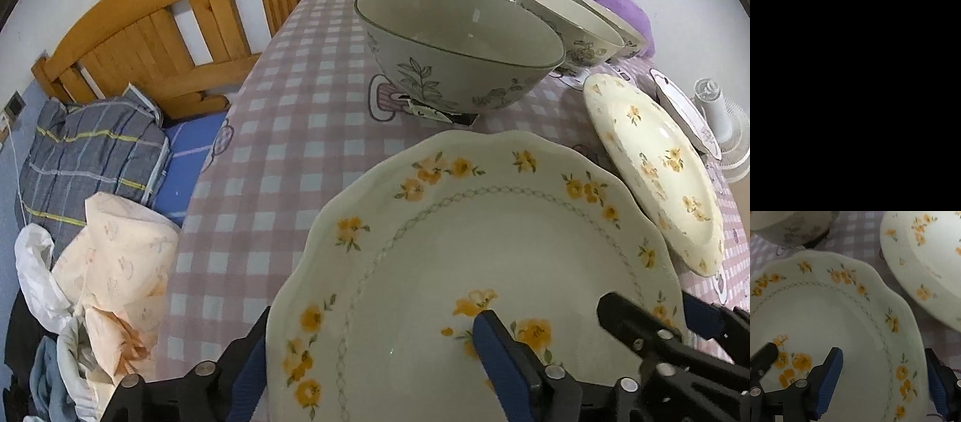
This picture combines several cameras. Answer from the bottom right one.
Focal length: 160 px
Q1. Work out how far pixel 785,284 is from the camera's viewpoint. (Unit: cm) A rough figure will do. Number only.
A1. 15

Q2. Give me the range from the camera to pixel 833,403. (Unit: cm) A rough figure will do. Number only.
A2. 12

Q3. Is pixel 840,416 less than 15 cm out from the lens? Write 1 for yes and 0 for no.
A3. 1

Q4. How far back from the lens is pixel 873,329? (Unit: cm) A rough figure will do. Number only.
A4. 12

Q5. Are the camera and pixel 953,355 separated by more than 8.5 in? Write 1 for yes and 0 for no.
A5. 0

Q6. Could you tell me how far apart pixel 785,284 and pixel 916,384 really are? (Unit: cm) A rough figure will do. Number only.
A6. 14

